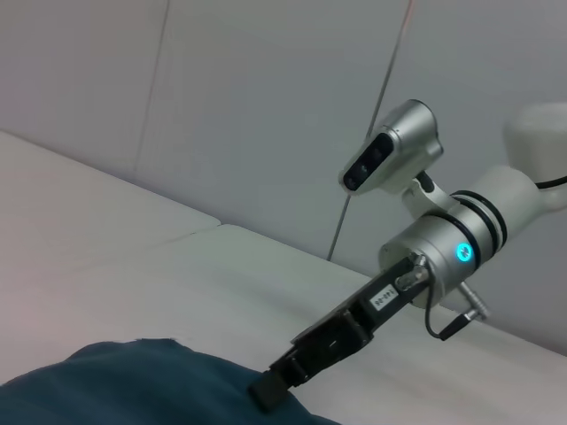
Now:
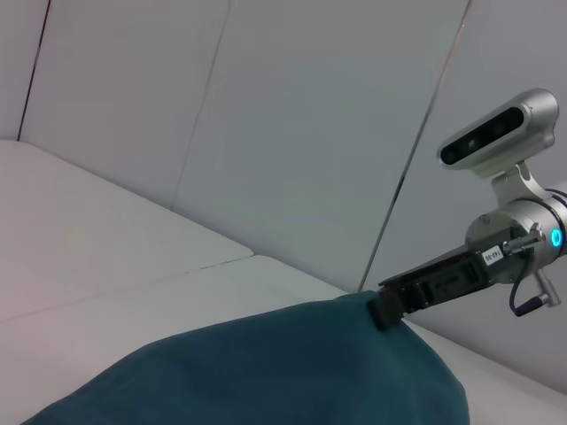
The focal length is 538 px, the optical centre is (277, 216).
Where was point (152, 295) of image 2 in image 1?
[111, 270]
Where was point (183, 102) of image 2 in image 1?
[139, 66]
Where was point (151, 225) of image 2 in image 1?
[111, 197]
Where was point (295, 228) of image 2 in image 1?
[262, 196]
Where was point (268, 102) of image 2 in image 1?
[229, 64]
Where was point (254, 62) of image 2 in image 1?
[212, 22]
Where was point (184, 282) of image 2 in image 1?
[146, 255]
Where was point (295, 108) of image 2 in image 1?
[257, 70]
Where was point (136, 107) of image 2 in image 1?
[89, 73]
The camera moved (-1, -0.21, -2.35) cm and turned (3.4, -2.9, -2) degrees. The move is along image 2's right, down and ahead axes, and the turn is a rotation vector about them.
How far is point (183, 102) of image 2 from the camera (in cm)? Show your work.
In image 1: (139, 66)
Lens distortion: small
With the camera's turn undone = (139, 66) rotated by (-3.4, 2.9, 2) degrees = (174, 97)
Shift in x = 174 - 183 = -9 px, too small to triangulate
Depth by eye ≈ 98.4 cm
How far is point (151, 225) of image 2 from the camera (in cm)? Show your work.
In image 1: (111, 197)
Lens distortion: small
With the camera's turn undone = (111, 197) rotated by (-3.4, 2.9, 2) degrees = (141, 224)
Shift in x = 141 - 151 = -10 px
Pixels from centre = 141 - 277 = -136 px
Depth = (focal length * move right - pixels from centre * move ahead) / shift = (538 * (-1) - (-136) * (-2.35)) / (-10) = (-538 - 319.6) / (-10) = -857.6 / (-10) = 85.8 cm
